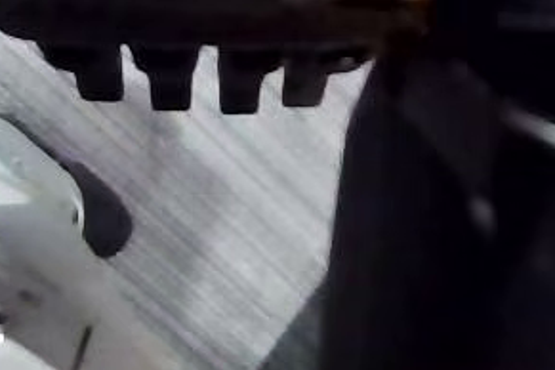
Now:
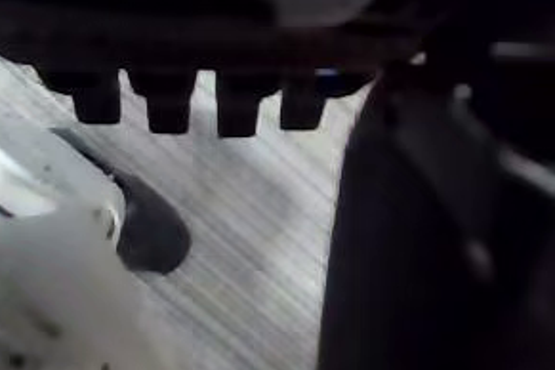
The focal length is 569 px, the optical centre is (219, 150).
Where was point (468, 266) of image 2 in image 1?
on the gripper
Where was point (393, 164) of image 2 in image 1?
on the gripper
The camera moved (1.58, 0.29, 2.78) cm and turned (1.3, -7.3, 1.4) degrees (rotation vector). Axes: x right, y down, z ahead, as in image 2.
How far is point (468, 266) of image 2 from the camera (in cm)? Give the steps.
In image 1: it moves with the camera, so can't triangulate
Estimated depth ≈ 5.0 cm
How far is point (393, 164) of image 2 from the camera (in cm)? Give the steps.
In image 1: it moves with the camera, so can't triangulate
Estimated depth ≈ 5.8 cm
